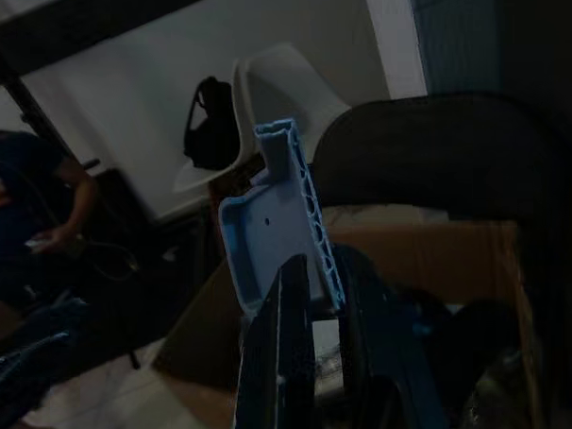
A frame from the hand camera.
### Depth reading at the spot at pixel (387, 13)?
62.7 cm

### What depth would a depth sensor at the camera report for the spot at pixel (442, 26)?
56.0 cm

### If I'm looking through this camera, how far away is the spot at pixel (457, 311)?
60.1 cm

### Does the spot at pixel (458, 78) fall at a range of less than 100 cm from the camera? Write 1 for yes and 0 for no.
1

